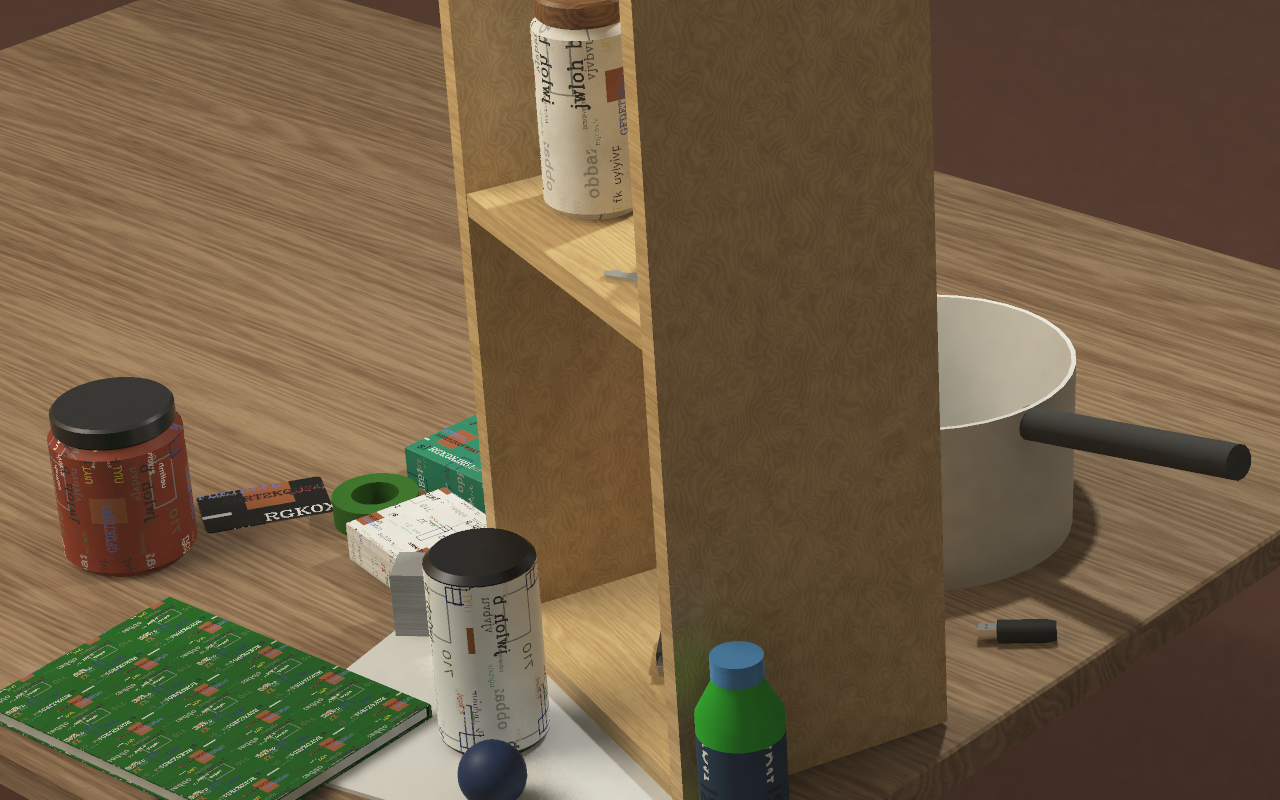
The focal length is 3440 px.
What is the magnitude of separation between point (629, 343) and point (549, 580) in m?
0.160

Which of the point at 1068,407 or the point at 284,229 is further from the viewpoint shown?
the point at 284,229

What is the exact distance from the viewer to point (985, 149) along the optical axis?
4732 mm

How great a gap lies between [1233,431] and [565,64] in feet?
2.109

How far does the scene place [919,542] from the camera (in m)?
1.957

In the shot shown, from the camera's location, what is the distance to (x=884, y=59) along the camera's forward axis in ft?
5.974

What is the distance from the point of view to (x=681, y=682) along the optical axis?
1.914 metres

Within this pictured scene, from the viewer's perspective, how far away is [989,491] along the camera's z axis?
84.08 inches

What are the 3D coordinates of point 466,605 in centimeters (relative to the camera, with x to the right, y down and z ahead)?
(-9.9, 11.7, 196.2)

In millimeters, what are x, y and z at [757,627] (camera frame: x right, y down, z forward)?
(66, 127, 1924)

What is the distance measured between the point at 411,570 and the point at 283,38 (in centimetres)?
111.8

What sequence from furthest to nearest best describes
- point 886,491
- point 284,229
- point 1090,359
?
point 284,229 > point 1090,359 > point 886,491

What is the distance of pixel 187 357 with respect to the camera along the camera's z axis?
2.540 m

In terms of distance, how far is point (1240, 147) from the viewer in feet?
15.367

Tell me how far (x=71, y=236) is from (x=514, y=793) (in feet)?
3.167

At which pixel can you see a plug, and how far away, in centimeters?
[1019,631], 209.1 centimeters

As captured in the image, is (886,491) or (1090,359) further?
(1090,359)

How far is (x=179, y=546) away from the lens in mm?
2248
